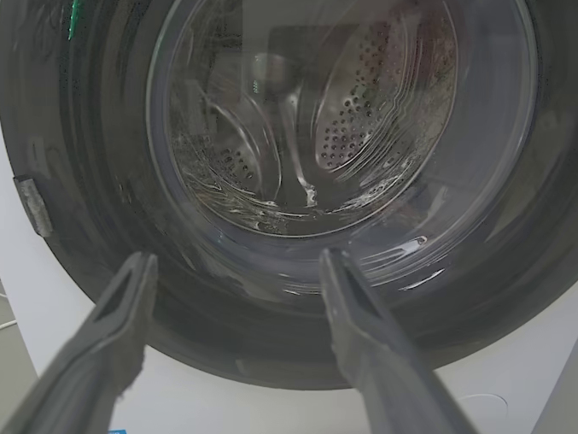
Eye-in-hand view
Input: Point (147, 147) — depth in inches? Leave out the unit.
Output: 12.7
Input: Which is farther out, point (7, 89) or point (164, 194)?
Output: point (164, 194)
Input: I'm trying to tell which is farther from the camera, point (315, 425) or point (539, 250).
Output: point (315, 425)
Input: what depth is point (42, 27) at
In inches, please. Leave out the unit.
Output: 9.9
